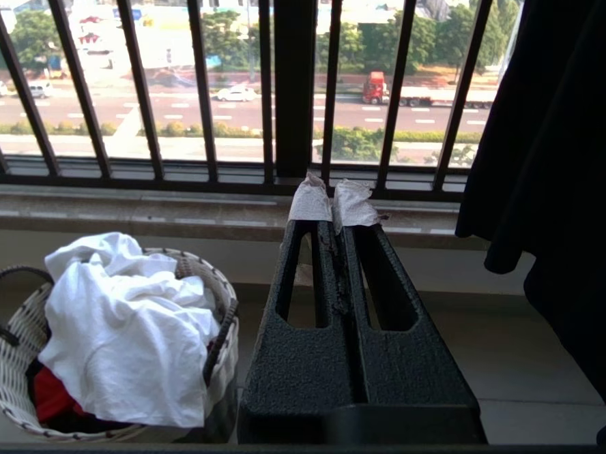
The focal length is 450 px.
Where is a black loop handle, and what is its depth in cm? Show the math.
Location: (231, 308)
Opposite edges: (204, 380), (234, 299)
Apparent size = √((234 − 204)² + (380 − 299)²) = 86 px
Real size ≈ 12.2 cm
Distance = focal length × real size / apparent size = 450 × 12.2 / 86 = 63.8 cm
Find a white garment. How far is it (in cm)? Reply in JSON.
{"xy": [131, 318], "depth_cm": 66.2}
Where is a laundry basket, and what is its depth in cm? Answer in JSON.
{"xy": [22, 340], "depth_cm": 75.4}
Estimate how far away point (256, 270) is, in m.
1.132
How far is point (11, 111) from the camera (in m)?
1.019
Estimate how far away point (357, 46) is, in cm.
87.7
